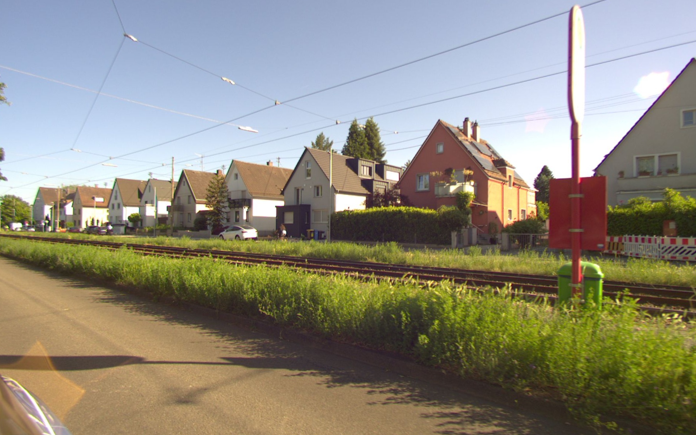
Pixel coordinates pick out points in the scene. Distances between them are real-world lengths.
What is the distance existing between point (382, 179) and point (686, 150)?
104 feet

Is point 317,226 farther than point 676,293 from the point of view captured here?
Yes

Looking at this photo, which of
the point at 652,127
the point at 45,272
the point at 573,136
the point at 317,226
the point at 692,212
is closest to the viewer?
the point at 573,136

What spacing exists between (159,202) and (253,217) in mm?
29128

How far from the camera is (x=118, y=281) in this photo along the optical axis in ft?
30.4

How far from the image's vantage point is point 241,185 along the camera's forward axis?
171 ft

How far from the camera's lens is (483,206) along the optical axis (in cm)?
3030

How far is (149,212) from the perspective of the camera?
226 feet

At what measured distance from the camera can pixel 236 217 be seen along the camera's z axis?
51.8 meters

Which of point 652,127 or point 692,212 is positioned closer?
point 692,212

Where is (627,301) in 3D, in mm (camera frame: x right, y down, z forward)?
(5668, 1665, 7872)

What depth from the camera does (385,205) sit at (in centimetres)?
3264

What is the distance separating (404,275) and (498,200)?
23022 mm

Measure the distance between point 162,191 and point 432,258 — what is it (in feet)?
226

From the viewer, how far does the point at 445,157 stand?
32646 millimetres

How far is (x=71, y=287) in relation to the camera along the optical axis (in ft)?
30.6

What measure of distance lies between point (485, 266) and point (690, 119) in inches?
770

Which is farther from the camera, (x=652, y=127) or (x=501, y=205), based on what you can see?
(x=501, y=205)

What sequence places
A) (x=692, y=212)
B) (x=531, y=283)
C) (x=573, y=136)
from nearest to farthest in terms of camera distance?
(x=573, y=136) → (x=531, y=283) → (x=692, y=212)

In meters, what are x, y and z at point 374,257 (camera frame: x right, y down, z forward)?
(1.10, 1.62, 16.09)

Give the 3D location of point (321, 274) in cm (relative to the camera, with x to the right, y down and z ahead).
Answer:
(-81, 169, 1177)

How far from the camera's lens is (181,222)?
2486 inches

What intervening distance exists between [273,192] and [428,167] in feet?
87.4
